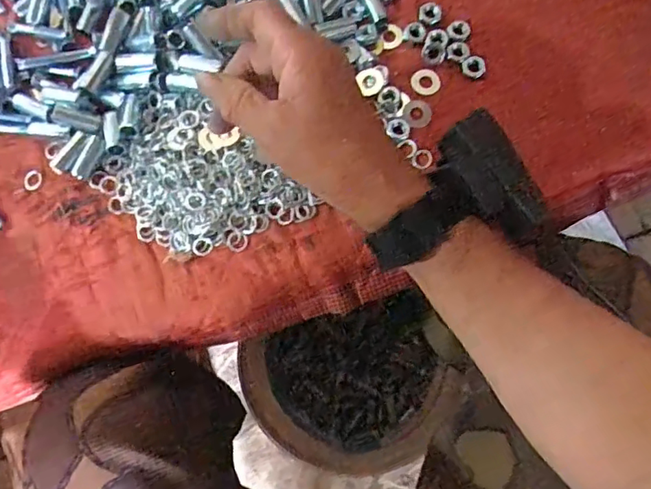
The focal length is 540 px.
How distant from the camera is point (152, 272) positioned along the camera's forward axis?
38.9 cm

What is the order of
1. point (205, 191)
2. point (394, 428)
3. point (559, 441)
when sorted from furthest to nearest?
point (394, 428), point (205, 191), point (559, 441)

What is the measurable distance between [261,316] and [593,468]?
23.1cm

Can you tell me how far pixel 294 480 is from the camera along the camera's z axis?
80.9 cm

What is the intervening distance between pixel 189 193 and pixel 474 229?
202mm

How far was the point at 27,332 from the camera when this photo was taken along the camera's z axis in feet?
1.260

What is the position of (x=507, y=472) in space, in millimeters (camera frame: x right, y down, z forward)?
(130, 162, 388)

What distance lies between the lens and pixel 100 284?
0.390 meters

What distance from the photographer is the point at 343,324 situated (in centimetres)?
72.2

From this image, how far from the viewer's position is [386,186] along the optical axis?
0.277 meters

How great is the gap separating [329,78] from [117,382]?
9.93 inches

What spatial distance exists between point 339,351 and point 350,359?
0.017 meters

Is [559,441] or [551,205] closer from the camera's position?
[559,441]

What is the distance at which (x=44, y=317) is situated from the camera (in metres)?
0.386

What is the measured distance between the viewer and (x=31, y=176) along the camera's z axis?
0.411 metres

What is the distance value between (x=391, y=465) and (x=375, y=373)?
0.375 feet

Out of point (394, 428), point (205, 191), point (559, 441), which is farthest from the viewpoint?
point (394, 428)

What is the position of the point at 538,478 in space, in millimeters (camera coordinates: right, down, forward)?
(145, 159, 371)

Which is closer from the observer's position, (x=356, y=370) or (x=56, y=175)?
(x=56, y=175)

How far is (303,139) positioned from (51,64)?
10.56 inches

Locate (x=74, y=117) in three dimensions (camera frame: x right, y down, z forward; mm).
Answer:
(-188, -96, 408)

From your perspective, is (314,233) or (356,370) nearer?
(314,233)

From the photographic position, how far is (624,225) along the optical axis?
2.941ft
